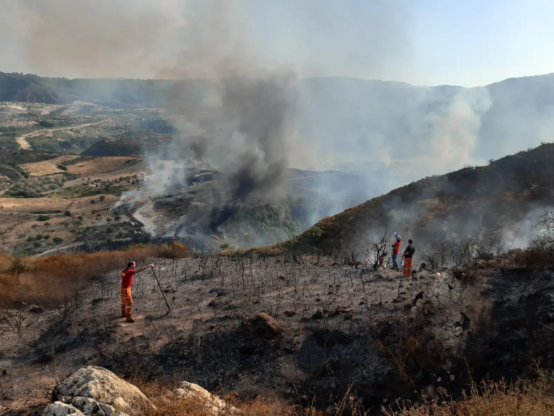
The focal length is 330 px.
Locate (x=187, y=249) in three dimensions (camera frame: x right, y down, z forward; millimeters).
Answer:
(-5579, 2595, 20344)

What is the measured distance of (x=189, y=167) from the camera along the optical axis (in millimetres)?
66500

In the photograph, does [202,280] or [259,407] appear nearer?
[259,407]

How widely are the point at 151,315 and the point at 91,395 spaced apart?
5.23 metres

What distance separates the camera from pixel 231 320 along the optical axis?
8641 millimetres

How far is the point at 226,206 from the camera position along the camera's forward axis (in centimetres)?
4253

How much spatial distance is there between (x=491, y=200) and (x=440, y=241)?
18.0 ft

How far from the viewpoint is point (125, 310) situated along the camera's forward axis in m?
8.99

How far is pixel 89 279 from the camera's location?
1387 centimetres

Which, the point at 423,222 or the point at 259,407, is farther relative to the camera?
the point at 423,222

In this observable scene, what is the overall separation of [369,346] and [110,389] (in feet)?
16.5

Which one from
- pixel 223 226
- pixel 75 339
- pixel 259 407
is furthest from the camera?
pixel 223 226

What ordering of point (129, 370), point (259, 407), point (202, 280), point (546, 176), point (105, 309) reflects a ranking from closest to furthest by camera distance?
point (259, 407), point (129, 370), point (105, 309), point (202, 280), point (546, 176)

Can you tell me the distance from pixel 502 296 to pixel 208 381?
258 inches

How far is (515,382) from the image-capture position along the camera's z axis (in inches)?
221

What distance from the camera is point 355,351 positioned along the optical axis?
7062mm

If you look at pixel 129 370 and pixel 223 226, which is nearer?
pixel 129 370

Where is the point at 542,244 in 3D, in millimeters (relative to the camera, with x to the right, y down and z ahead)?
(6547, 892, 8062)

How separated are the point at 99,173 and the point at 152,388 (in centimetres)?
7100

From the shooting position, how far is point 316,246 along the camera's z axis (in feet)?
74.5

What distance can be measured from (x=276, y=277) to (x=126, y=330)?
5467 mm

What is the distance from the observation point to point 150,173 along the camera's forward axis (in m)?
66.4

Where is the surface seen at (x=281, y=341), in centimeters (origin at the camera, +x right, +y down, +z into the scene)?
(10, 311, 762)
